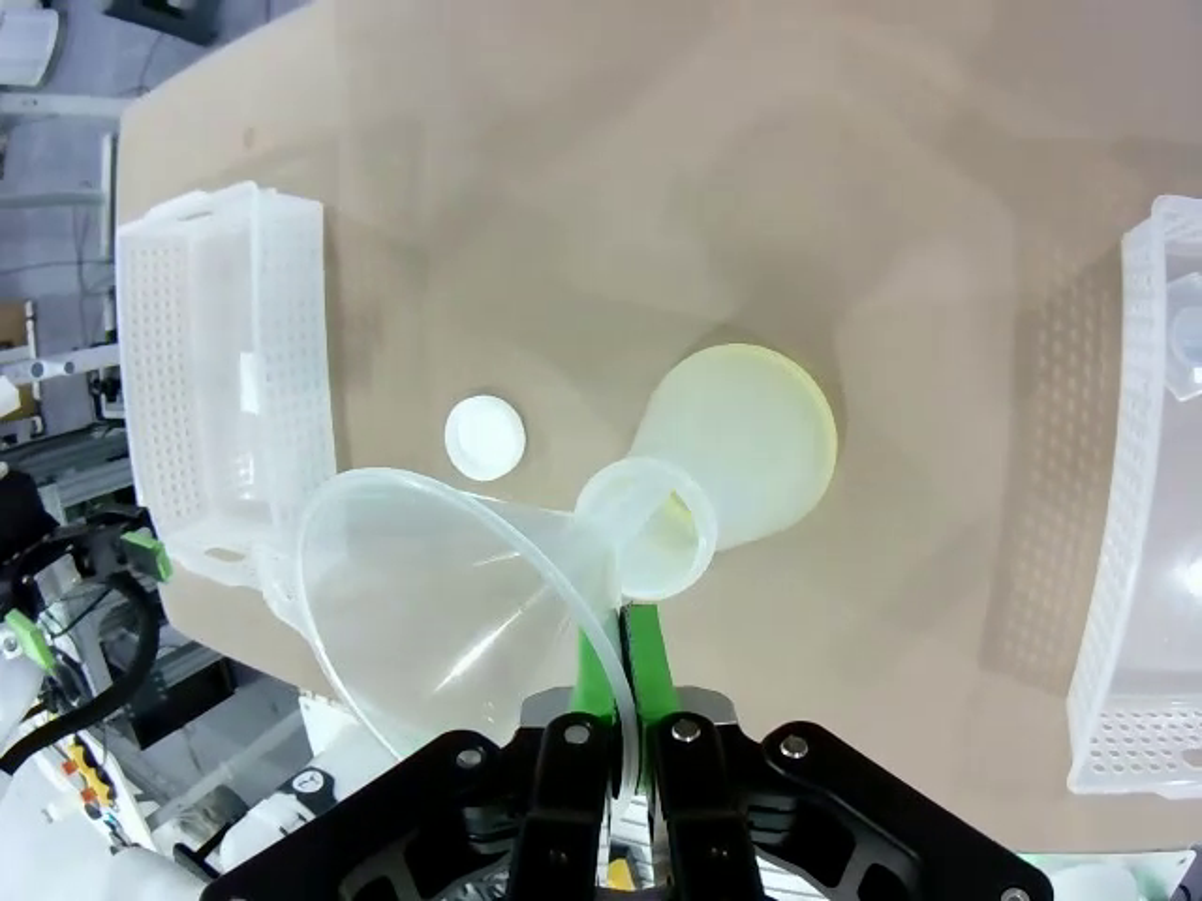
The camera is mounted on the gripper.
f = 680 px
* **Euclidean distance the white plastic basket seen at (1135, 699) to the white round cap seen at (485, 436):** 440 mm
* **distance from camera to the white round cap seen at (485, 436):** 423 mm
